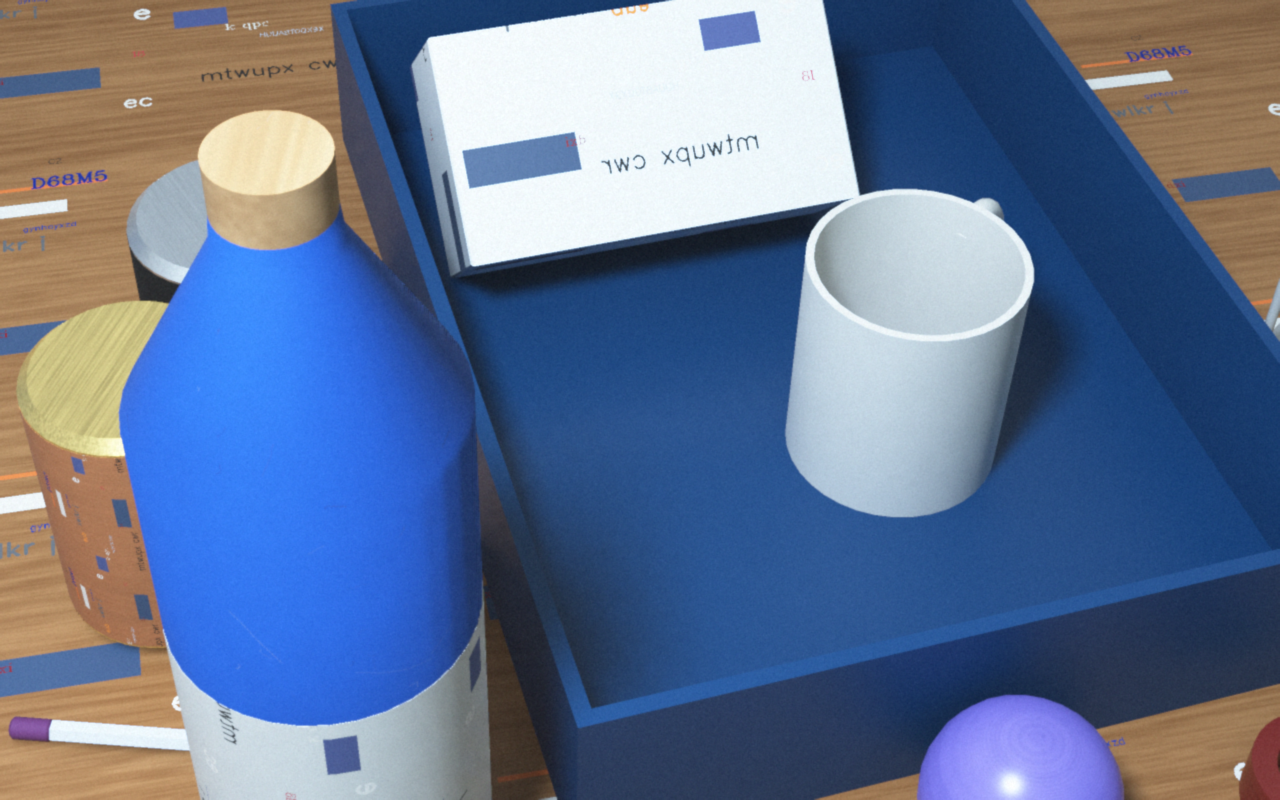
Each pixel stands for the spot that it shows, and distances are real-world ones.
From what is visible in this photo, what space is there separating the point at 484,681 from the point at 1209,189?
504 millimetres

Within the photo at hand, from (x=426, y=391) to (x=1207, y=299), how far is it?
413 mm

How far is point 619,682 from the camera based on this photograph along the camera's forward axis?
73.7cm

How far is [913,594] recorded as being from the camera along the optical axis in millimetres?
769

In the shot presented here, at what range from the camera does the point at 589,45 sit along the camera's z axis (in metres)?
0.837

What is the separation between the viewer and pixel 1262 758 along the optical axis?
0.702 metres

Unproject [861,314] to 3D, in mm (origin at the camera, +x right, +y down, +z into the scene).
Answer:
(89, -35, 828)

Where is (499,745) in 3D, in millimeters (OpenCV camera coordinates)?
(-49, 121, 720)

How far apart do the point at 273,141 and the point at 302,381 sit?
55 mm

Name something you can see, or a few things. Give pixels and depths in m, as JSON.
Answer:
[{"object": "mug", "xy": [896, 388], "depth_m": 0.747}]

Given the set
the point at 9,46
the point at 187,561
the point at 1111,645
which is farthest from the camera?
the point at 9,46

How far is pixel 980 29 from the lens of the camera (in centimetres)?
95.6

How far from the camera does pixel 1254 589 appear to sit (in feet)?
2.287

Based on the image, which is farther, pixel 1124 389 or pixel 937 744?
pixel 1124 389

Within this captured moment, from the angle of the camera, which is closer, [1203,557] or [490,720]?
[490,720]

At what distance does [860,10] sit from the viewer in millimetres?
985

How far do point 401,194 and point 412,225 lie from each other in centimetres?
1.9

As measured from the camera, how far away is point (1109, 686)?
0.714 meters
